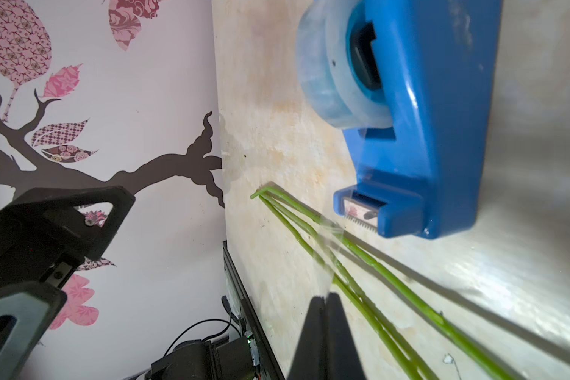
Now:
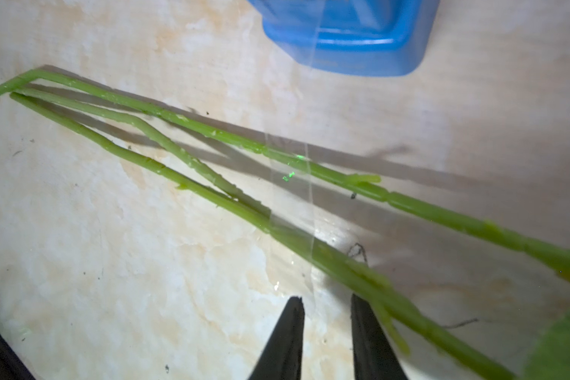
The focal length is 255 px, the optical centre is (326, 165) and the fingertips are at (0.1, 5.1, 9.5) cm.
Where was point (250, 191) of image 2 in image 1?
[371, 290]
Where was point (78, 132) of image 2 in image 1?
[285, 226]
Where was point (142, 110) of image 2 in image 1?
[312, 219]
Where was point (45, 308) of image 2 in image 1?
[279, 321]
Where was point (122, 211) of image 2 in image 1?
[309, 275]
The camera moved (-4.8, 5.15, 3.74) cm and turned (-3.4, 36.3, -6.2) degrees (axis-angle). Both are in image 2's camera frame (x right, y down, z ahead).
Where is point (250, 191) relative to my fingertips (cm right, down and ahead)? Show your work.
Same point in image 1: (371, 290)
Lens distortion: small, but non-square pixels can throw off triangulation
Depth by eye: about 12.0 cm
Right of the camera = (x - centre x) * depth / focal length = (250 - 326) * 12.0 / 255 = -3.6 cm
Down from the camera = (y - centre y) * depth / focal length = (191 - 165) * 12.0 / 255 = 1.2 cm
Offset = (right, down, depth) - fingertips = (-3.6, 1.2, 12.0) - (0.1, 5.1, 9.5) = (-3.7, -3.9, 2.5) cm
Would the fingertips close on that exact spot? no
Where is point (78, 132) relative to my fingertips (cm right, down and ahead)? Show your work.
Same point in image 1: (285, 226)
Lens distortion: small, but non-square pixels can throw off triangulation
Depth by eye: about 15.7 cm
Right of the camera = (x - centre x) * depth / focal length = (78 - 326) * 15.7 / 255 = -15.3 cm
Down from the camera = (y - centre y) * depth / focal length = (132 - 165) * 15.7 / 255 = -2.0 cm
Offset = (right, down, depth) - fingertips = (-15.3, -2.0, 15.7) - (0.1, 5.1, 9.5) = (-15.4, -7.1, 6.2) cm
Would the fingertips close on that exact spot? no
